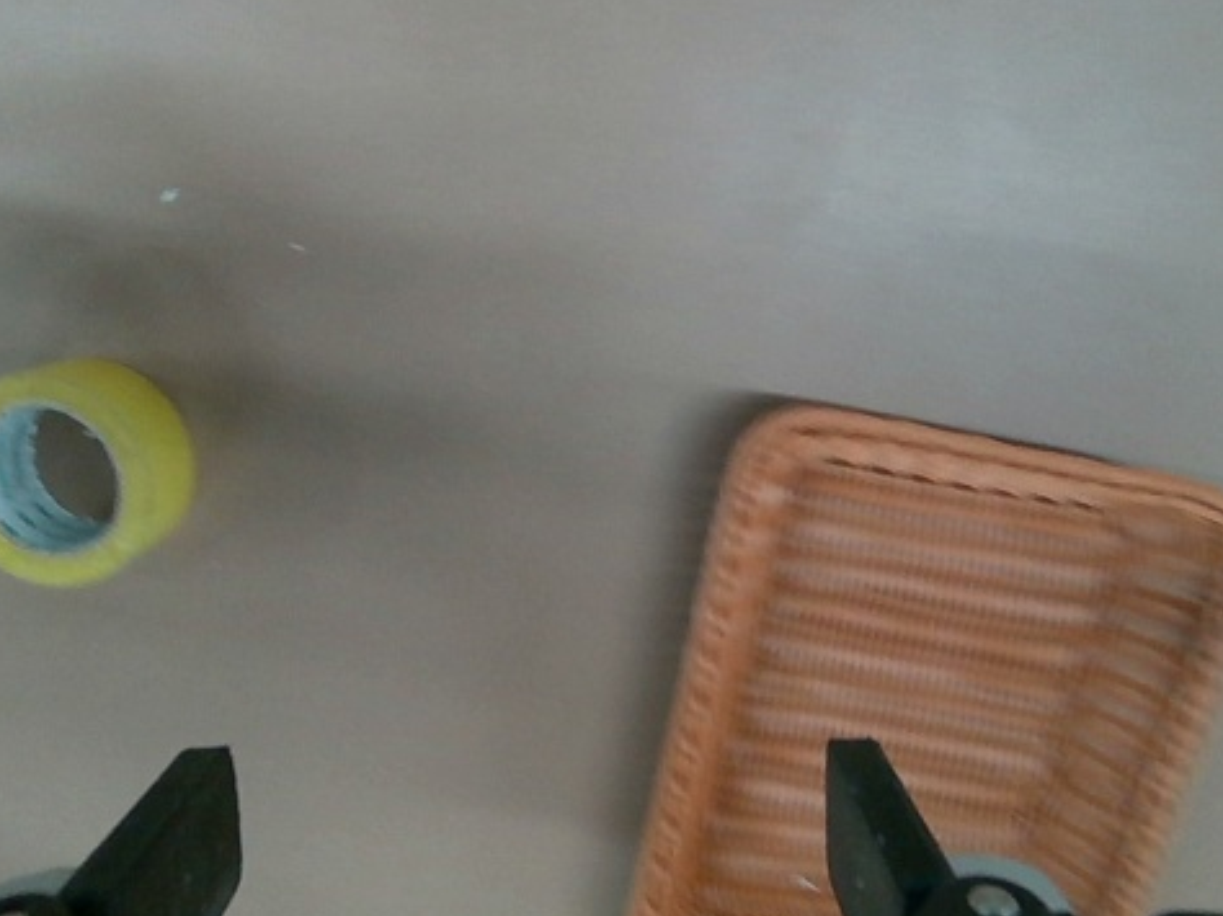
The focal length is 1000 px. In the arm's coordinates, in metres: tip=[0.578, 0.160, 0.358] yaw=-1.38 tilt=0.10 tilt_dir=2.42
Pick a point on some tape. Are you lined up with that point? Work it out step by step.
Tape: pixel (11, 519)
Going straight down, the gripper lands at: (625, 393)
Error right in the image ~ -0.312 m
Error up in the image ~ -0.058 m
Image right, in the arm's axes = (cos(yaw), sin(yaw)) = (cos(-1.38), sin(-1.38)) = (0.190, -0.982)
Image up, in the arm's axes = (-sin(yaw), cos(yaw)) = (0.982, 0.190)
Move = error right * image right + error up * image up = -0.312 * (0.190, -0.982) + (-0.058) * (0.982, 0.190) = (-0.116, 0.295) m
Target = tip + move = (0.578, 0.160) + (-0.116, 0.295) = (0.462, 0.455) m
Distance to move = sqrt((-0.116)**2 + 0.295**2) = 0.317 m
Lined up (within 0.02 m)? 0.317 >= 0.02, so no
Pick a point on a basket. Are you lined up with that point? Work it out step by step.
Basket: pixel (1020, 612)
Going straight down, the gripper lands at: (625, 393)
Error right in the image ~ 0.203 m
Error up in the image ~ -0.116 m
Image right, in the arm's axes = (cos(yaw), sin(yaw)) = (cos(-1.38), sin(-1.38)) = (0.190, -0.982)
Image up, in the arm's axes = (-sin(yaw), cos(yaw)) = (0.982, 0.190)
Move = error right * image right + error up * image up = 0.203 * (0.190, -0.982) + (-0.116) * (0.982, 0.190) = (-0.075, -0.221) m
Target = tip + move = (0.578, 0.160) + (-0.075, -0.221) = (0.503, -0.061) m
Distance to move = sqrt((-0.075)**2 + (-0.221)**2) = 0.233 m
Lined up (within 0.02 m)? 0.233 >= 0.02, so no
